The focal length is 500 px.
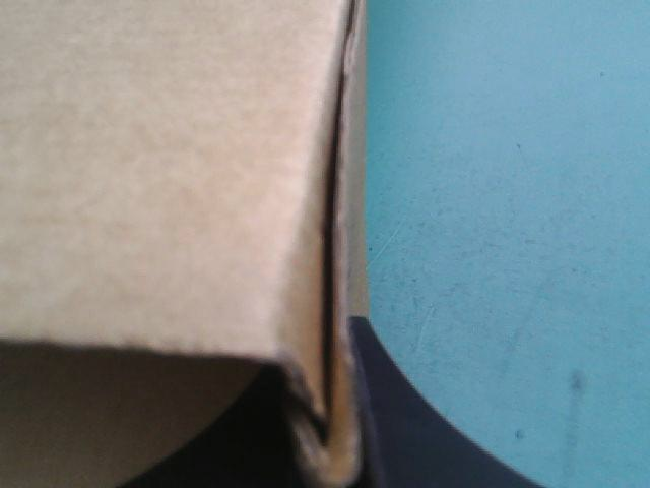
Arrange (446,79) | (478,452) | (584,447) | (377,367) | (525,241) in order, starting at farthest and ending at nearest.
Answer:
(446,79) > (525,241) > (584,447) > (377,367) > (478,452)

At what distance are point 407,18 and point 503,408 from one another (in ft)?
0.961

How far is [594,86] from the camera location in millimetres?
334

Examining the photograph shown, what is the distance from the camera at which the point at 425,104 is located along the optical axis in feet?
1.131

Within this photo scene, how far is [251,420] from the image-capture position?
0.076 m

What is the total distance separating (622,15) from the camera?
36.8 centimetres

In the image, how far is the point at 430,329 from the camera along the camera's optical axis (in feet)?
0.843

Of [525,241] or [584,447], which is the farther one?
[525,241]

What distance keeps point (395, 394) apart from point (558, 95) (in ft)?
1.014

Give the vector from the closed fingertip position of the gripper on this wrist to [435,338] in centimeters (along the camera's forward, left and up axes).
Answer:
(13.2, -5.5, -2.7)

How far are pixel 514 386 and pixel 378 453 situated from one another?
7.64 inches

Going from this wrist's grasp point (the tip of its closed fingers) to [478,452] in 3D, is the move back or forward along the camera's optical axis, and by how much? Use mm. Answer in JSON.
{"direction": "back", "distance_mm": 53}

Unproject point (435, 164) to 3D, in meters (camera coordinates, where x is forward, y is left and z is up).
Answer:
(0.316, -0.070, 0.035)

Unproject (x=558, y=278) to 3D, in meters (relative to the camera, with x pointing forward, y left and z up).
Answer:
(0.265, -0.123, -0.030)

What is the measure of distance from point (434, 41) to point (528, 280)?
0.660ft

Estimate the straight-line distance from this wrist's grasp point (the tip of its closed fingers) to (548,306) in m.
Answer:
0.176

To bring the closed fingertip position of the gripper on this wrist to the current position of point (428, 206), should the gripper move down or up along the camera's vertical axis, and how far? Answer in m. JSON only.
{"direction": "up", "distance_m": 0.040}

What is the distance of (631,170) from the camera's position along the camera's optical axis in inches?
11.64

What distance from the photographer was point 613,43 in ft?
1.162

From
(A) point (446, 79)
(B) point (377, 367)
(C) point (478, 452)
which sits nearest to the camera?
(C) point (478, 452)

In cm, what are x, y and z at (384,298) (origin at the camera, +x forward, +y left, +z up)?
(27.0, -3.3, -4.2)

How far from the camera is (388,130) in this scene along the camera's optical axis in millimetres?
336

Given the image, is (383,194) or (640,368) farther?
(383,194)

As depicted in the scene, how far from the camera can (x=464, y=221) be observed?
291 millimetres

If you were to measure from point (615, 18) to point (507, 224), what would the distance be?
0.200 meters

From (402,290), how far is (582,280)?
9.2cm

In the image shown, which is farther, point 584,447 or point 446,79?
point 446,79
